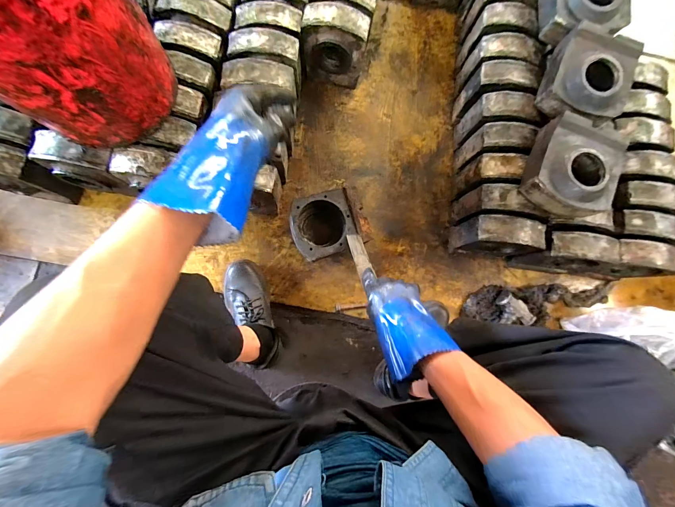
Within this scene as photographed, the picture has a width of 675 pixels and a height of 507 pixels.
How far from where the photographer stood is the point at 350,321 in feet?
2.56

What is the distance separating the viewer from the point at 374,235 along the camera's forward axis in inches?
32.03

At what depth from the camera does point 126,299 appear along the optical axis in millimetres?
226

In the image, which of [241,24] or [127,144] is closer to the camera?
[127,144]

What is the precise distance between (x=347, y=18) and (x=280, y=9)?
6.24 inches

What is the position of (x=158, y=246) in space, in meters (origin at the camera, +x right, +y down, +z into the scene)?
(-0.150, -0.006, 0.242)

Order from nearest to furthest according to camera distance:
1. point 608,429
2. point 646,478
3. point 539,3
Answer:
1. point 608,429
2. point 539,3
3. point 646,478

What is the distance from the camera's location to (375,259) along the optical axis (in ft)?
2.58

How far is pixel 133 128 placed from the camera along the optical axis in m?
0.57

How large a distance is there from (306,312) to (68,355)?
0.59 m

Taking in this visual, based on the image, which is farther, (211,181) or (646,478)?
(646,478)

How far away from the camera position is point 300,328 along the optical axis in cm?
76.7

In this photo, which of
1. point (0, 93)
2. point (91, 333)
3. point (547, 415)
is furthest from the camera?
point (0, 93)

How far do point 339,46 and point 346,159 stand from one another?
271mm

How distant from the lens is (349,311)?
78.2 centimetres

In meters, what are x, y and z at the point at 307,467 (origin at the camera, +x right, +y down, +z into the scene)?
(-0.025, 0.176, 0.237)

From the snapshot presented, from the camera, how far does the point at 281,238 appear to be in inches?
31.21

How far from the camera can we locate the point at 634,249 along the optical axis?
2.246ft

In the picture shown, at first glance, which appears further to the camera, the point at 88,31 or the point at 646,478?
the point at 646,478

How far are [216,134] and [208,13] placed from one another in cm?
62.0

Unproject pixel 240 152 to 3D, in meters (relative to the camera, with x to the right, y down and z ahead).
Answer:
(-0.092, -0.096, 0.273)

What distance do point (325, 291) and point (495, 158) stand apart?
52.8cm

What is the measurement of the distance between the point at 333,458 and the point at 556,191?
63.8 centimetres
